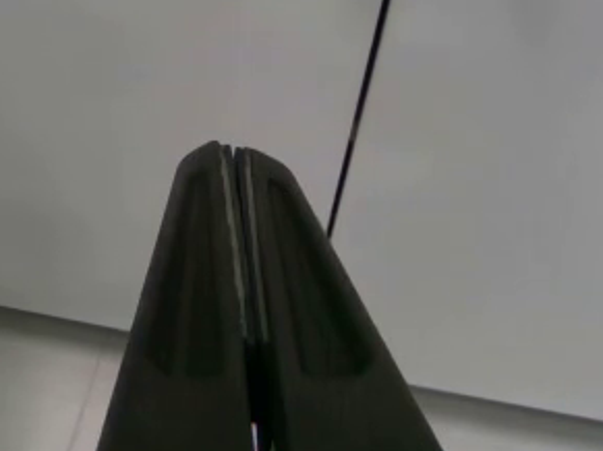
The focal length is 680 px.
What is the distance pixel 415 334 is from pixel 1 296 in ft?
1.404

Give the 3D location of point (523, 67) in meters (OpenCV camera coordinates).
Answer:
(0.130, -0.096, 0.432)

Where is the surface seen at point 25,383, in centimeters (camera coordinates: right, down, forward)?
(-30.8, 17.9, 73.8)

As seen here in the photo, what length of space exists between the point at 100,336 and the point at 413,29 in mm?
540

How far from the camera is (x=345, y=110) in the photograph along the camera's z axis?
0.461 meters

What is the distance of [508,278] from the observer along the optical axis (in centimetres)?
61.1

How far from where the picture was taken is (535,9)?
1.312 feet

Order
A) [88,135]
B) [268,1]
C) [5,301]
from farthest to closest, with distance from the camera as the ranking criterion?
[5,301]
[88,135]
[268,1]

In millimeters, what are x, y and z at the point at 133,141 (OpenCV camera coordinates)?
(-123, -62, 488)

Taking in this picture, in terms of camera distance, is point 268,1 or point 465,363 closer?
point 268,1

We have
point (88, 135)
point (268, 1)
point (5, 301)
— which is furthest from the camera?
point (5, 301)

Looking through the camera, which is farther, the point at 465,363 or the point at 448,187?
the point at 465,363

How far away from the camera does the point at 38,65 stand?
0.430m

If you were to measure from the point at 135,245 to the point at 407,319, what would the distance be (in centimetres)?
26.5

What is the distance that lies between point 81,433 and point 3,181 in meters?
0.324

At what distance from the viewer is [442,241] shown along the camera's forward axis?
574mm

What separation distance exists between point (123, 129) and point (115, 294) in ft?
0.791

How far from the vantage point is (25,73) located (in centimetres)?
43.7

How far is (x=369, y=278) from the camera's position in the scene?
0.622 m

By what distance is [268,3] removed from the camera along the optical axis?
1.278 ft

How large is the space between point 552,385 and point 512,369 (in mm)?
48

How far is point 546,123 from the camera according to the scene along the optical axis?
0.469 m

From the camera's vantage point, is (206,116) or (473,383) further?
(473,383)
